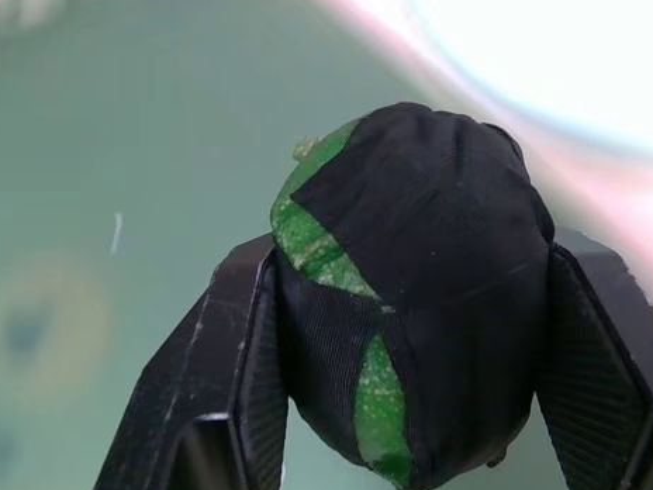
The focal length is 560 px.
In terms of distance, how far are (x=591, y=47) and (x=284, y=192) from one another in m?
0.186

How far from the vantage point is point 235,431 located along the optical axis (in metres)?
0.062

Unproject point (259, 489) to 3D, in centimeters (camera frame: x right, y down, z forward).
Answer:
(-0.8, 2.8, 6.7)

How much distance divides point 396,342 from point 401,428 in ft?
0.037

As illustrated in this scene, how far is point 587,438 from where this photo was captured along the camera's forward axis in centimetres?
7.0

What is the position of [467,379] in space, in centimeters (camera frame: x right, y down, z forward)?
(1.8, 1.7, 7.0)

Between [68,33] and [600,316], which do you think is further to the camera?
[68,33]

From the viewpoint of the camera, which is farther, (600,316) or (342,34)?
(342,34)

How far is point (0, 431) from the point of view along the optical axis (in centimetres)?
15.1

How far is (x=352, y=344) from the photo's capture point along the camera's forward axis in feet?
0.228

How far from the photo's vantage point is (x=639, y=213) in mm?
173

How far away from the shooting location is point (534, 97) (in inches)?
7.80

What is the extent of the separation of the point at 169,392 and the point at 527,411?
0.049 metres

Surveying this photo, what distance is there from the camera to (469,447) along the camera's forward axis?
0.072 metres

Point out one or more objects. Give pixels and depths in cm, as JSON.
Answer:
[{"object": "dark green-black ball", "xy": [407, 306], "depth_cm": 6.6}]

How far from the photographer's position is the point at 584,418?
0.230 ft
